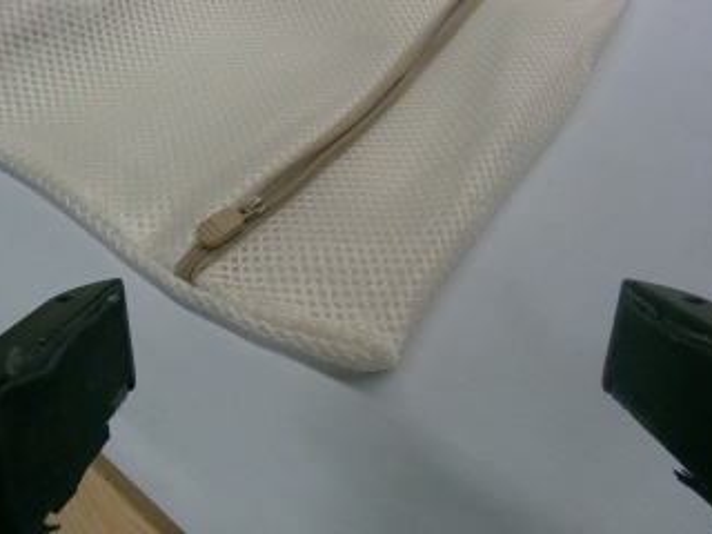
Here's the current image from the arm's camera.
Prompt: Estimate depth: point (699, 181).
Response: 20.6 centimetres

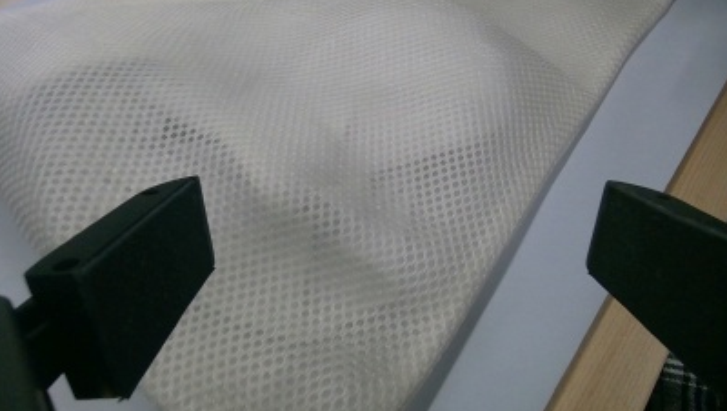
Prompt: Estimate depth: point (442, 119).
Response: 19.3 centimetres

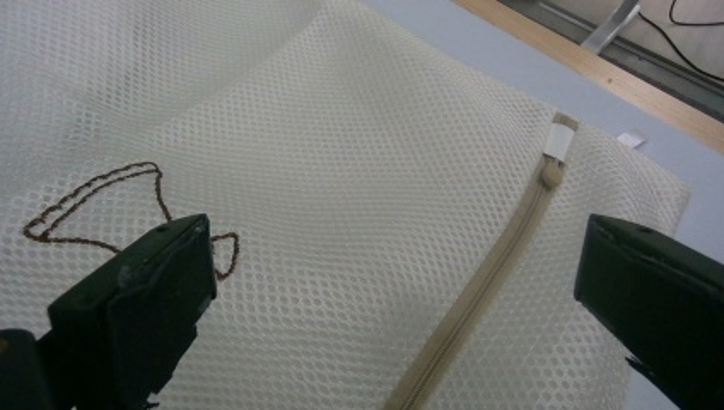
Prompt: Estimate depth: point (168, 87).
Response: 19.8 centimetres

